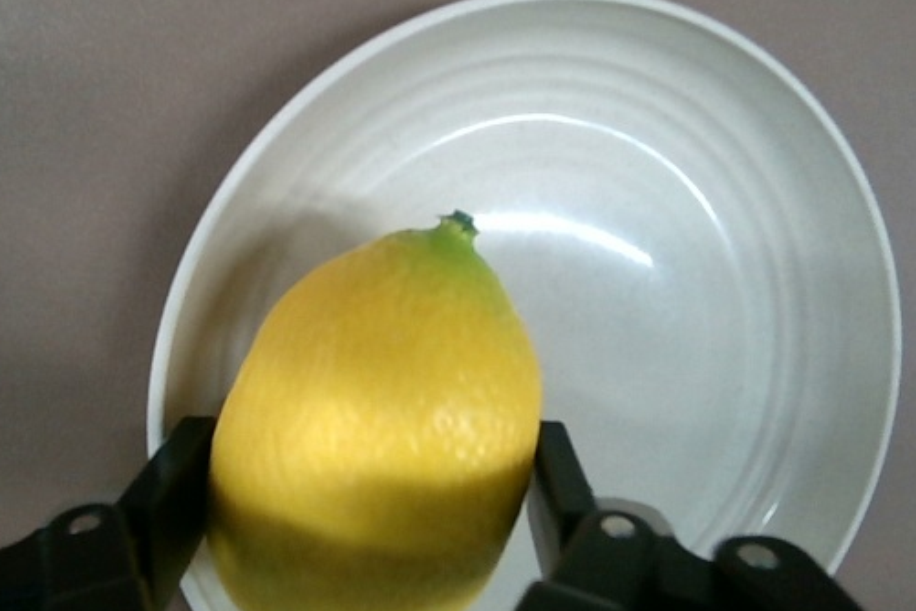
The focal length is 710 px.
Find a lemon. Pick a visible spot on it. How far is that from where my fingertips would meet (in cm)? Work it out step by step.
Where the fingertips would meet: pixel (372, 469), depth: about 16.4 cm
Lemon: pixel (377, 436), depth: about 12.4 cm
Forward = object depth - fingertip depth = 12.4 - 16.4 = -4.0 cm
Right of the fingertips: about 0.3 cm
Down from the fingertips: about -2.1 cm
Distance = sqrt(forward^2 + right^2 + down^2) = sqrt((-4.0)^2 + 0.3^2 + (-2.1)^2) = 4.5 cm
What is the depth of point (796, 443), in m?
0.20
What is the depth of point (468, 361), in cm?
13.5
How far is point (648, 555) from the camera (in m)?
0.11
